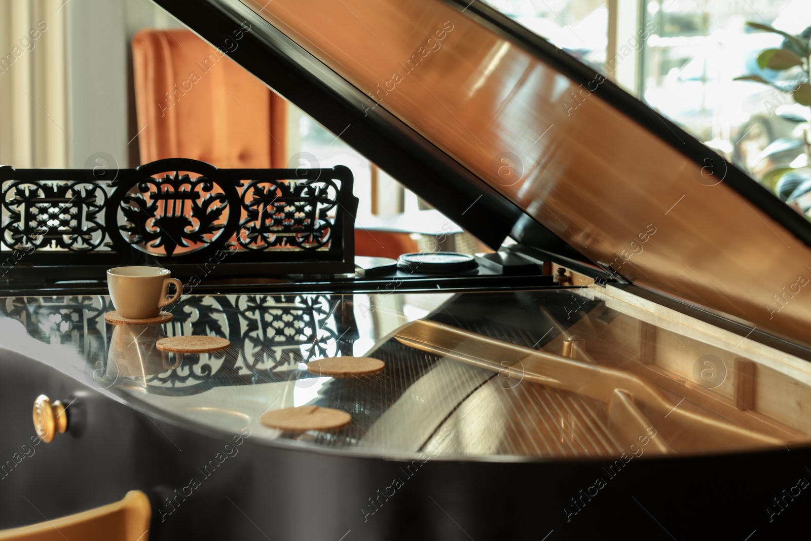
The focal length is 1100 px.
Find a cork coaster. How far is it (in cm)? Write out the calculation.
Location: (305, 419)
Opposite edges: (261, 419), (351, 418)
Span in the image = sqrt((351 - 261)^2 + (419 - 418)^2) = 90 px
Real span ≈ 9.8 cm
Distance from the camera = focal length * real span / span in the image = 1100 * 9.8 / 90 = 119.8 cm
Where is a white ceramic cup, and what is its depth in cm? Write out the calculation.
Location: (141, 290)
Opposite edges: (107, 287), (182, 291)
Span in the image = sqrt((182 - 107)^2 + (291 - 287)^2) = 75 px
Real span ≈ 10.4 cm
Distance from the camera = focal length * real span / span in the image = 1100 * 10.4 / 75 = 152.5 cm
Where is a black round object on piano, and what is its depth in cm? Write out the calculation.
Location: (436, 262)
Opposite edges: (397, 263), (477, 263)
Span in the image = 477 - 397 = 80 px
Real span ≈ 13.7 cm
Distance from the camera = focal length * real span / span in the image = 1100 * 13.7 / 80 = 188.4 cm
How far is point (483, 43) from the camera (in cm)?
125.4
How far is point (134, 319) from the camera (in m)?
1.53
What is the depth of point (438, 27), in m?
1.27
